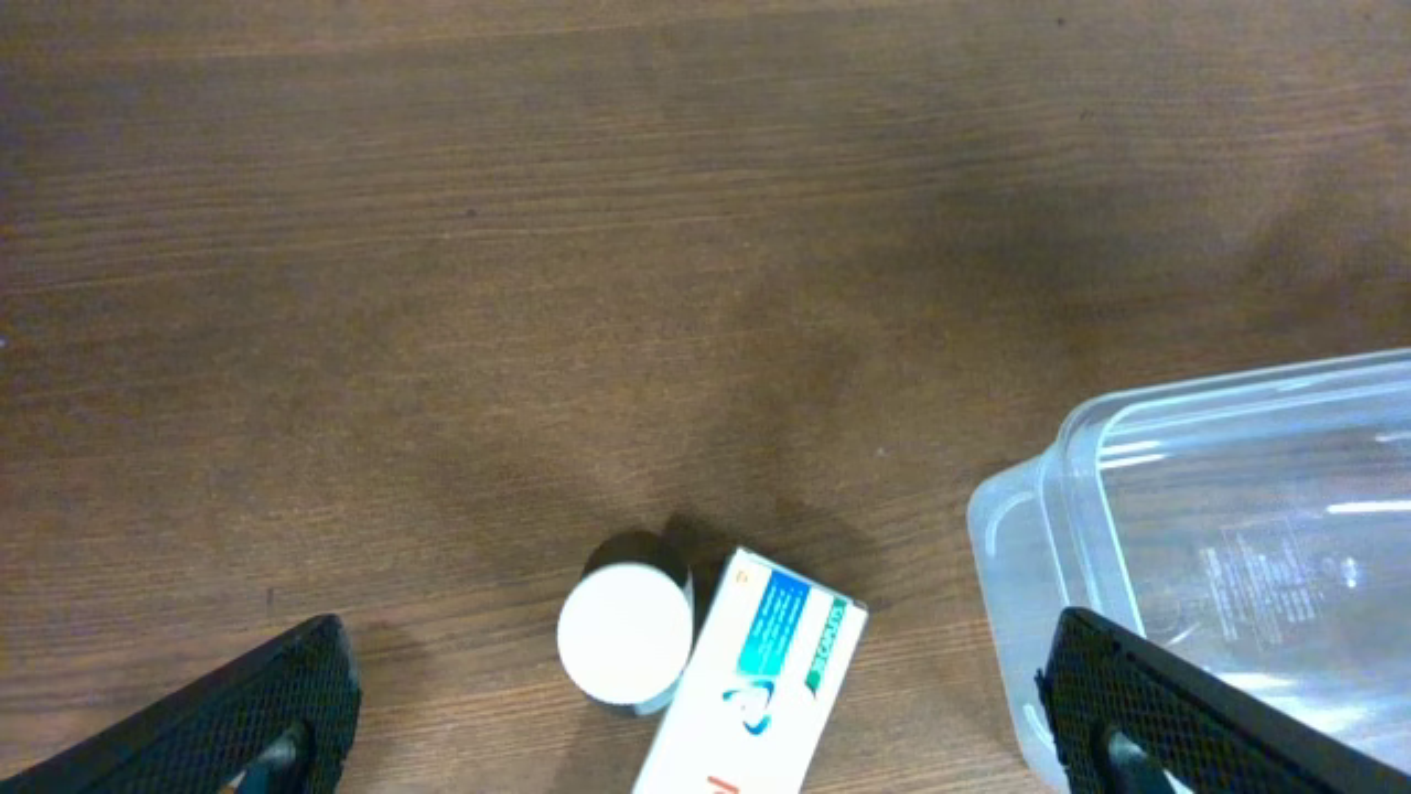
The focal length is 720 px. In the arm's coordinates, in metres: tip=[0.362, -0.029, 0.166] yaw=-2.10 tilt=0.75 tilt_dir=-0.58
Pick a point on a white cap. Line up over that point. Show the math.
White cap: at (625, 618)
Where the gripper would land: (690, 636)
Offset right in the picture ≈ -0.014 m
Offset up in the picture ≈ 0.004 m
Picture right, in the arm's axes = (cos(yaw), sin(yaw)) = (cos(-2.10), sin(-2.10)) = (-0.505, -0.863)
Picture up, in the arm's axes = (-sin(yaw), cos(yaw)) = (0.863, -0.505)
Move = offset right × picture right + offset up × picture up = -0.014 × (-0.505, -0.863) + 0.004 × (0.863, -0.505) = (0.011, 0.010) m
Goal = tip + move = (0.362, -0.029) + (0.011, 0.010) = (0.373, -0.019) m
Distance to move = √(0.011² + 0.010²) = 0.015 m
Lined up to begin with (within 0.02 m)? 0.015 < 0.02, so yes
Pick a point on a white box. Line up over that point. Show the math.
White box: at (761, 680)
Where the gripper would land: (690, 636)
Offset right in the picture ≈ 0.025 m
Offset up in the picture ≈ -0.015 m
Picture right, in the arm's axes = (cos(yaw), sin(yaw)) = (cos(-2.10), sin(-2.10)) = (-0.505, -0.863)
Picture up, in the arm's axes = (-sin(yaw), cos(yaw)) = (0.863, -0.505)
Move = offset right × picture right + offset up × picture up = 0.025 × (-0.505, -0.863) + (-0.015) × (0.863, -0.505) = (-0.026, -0.014) m
Goal = tip + move = (0.362, -0.029) + (-0.026, -0.014) = (0.336, -0.043) m
Distance to move = √((-0.026)² + (-0.014)²) = 0.030 m
Lined up to begin with (within 0.02 m)? 0.030 ≥ 0.02, so no
